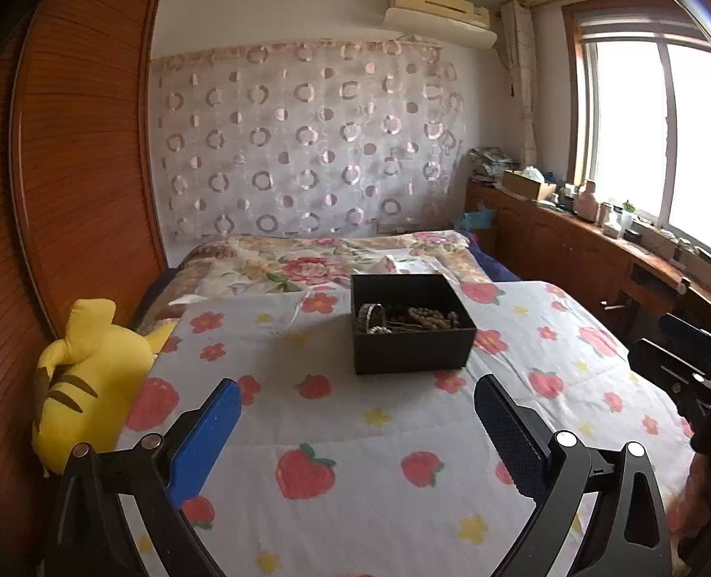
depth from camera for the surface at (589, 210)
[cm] 124.7 cm.
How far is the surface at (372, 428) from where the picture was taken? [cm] 24.0 cm.
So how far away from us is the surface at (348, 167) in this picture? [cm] 196.0 cm.
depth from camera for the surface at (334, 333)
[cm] 36.4 cm.
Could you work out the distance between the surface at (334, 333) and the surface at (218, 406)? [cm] 27.8 cm.
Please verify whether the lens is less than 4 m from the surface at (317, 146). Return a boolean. True
